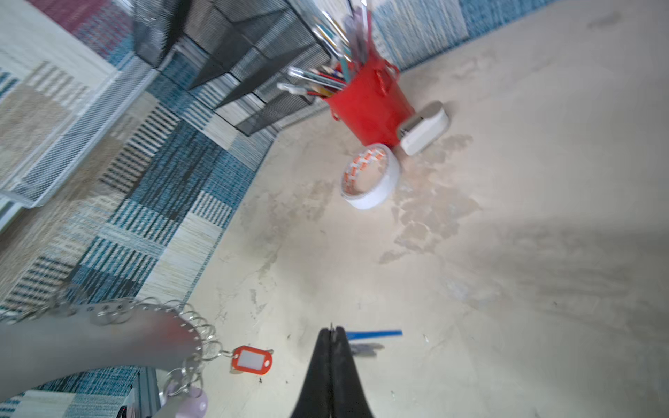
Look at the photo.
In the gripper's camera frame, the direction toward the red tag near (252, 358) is down.
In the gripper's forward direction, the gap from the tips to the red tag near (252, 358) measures 0.102 metres.
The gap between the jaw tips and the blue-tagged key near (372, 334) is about 0.171 metres.
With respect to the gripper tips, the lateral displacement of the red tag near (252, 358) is 0.086 metres to the left.
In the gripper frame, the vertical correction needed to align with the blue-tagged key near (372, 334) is 0.132 metres down.
